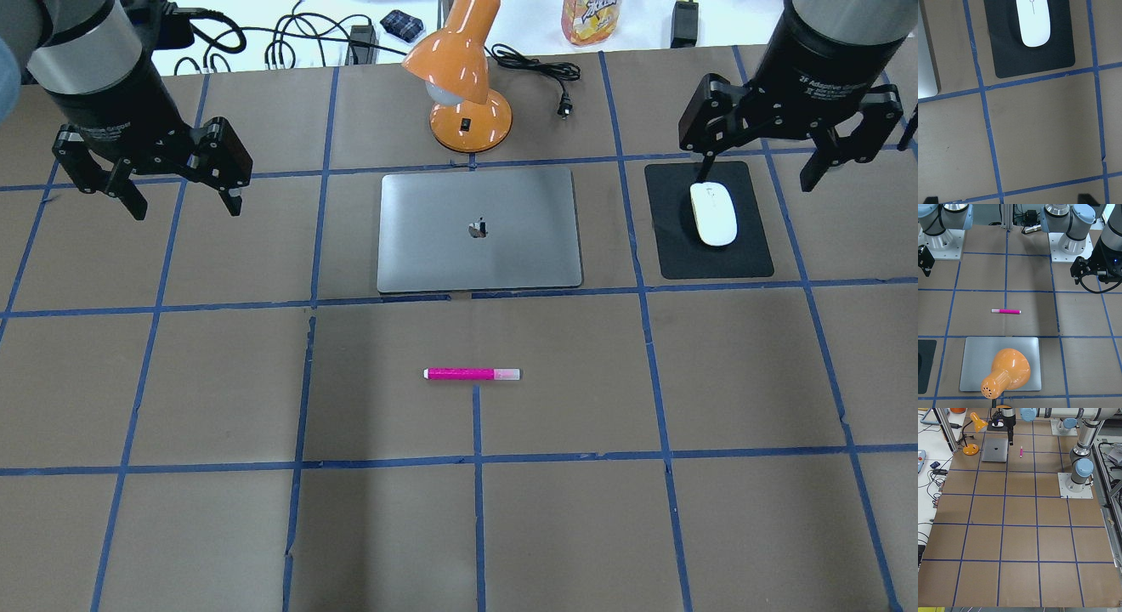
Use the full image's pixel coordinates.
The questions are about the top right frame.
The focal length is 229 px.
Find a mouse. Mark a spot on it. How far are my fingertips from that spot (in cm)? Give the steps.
Where the fingertips would meet: at (1006, 200), depth ~ 16.0 cm
Mouse: at (1033, 24), depth ~ 44.5 cm
Forward = object depth - fingertip depth = 44.5 - 16.0 = 28.5 cm
Right of the fingertips ~ 7.4 cm
Down from the fingertips ~ -24.0 cm
Total distance = sqrt(forward**2 + right**2 + down**2) = sqrt(28.5**2 + 7.4**2 + (-24.0)**2) = 38.0 cm
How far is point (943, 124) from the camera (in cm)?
48.6
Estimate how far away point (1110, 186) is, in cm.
51.9
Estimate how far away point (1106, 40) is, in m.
0.46
